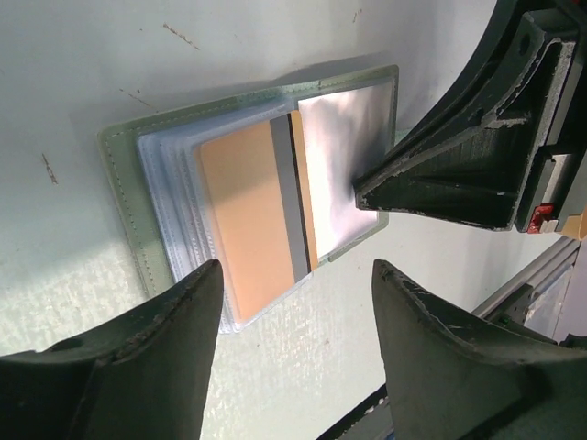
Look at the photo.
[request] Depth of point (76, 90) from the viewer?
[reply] 13.2cm
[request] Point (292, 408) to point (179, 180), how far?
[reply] 18.6cm
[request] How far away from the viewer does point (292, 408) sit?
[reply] 26.4cm
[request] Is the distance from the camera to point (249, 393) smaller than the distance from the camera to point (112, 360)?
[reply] no
